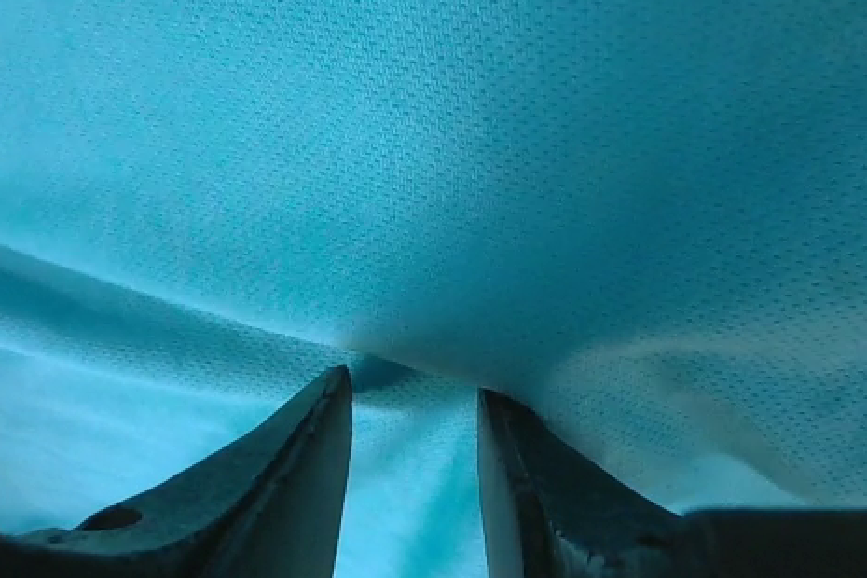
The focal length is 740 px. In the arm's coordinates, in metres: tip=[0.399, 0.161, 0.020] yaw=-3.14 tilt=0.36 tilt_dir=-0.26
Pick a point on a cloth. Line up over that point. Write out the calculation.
Cloth: at (619, 138)
Spot straight below the gripper: (412, 383)
Gap right in the image ≈ 0.030 m
Gap up in the image ≈ 0.060 m
Image right, in the arm's axes = (cos(yaw), sin(yaw)) = (cos(-3.14), sin(-3.14)) = (-1.000, -0.002)
Image up, in the arm's axes = (-sin(yaw), cos(yaw)) = (0.002, -1.000)
Move = gap right × image right + gap up × image up = 0.030 × (-1.000, -0.002) + 0.060 × (0.002, -1.000) = (-0.030, -0.060) m
Target = tip + move = (0.399, 0.161) + (-0.030, -0.060) = (0.369, 0.101) m
Distance to move = √((-0.030)² + (-0.060)²) = 0.067 m
Lined up before the move (within 0.02 m)? 0.067 ≥ 0.02, so no
